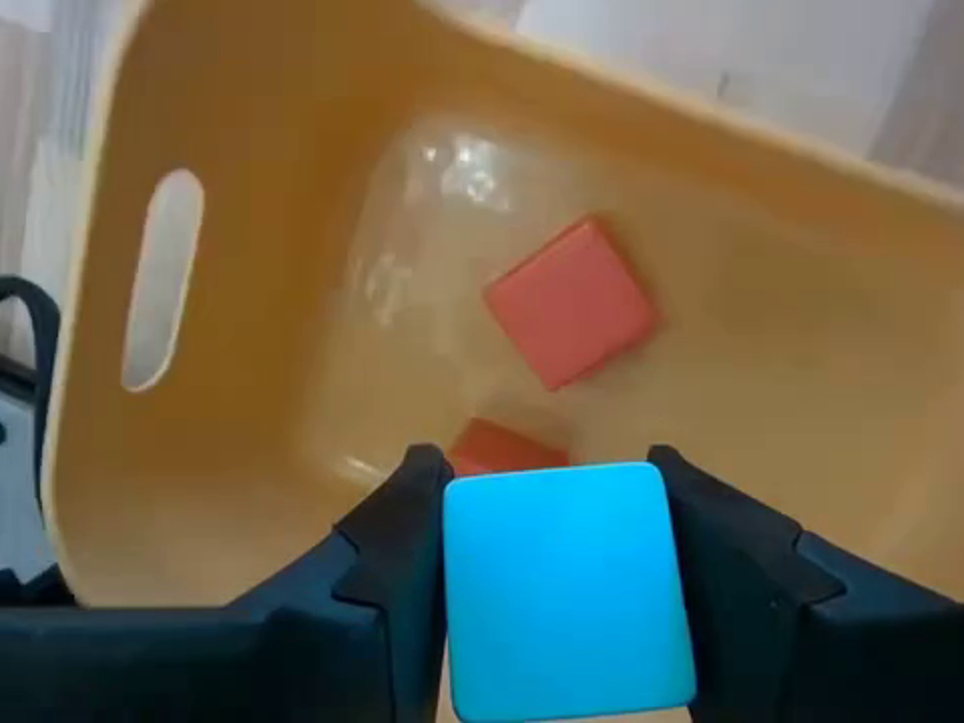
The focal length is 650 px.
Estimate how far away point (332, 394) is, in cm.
20.4
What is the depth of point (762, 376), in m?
0.18
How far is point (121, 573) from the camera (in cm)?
15.5
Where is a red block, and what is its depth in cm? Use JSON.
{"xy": [491, 450], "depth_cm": 18.0}
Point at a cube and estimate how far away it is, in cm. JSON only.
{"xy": [571, 308], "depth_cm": 16.9}
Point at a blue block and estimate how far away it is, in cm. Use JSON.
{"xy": [563, 579], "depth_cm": 7.7}
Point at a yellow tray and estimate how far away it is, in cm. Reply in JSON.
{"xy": [874, 364], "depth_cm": 17.2}
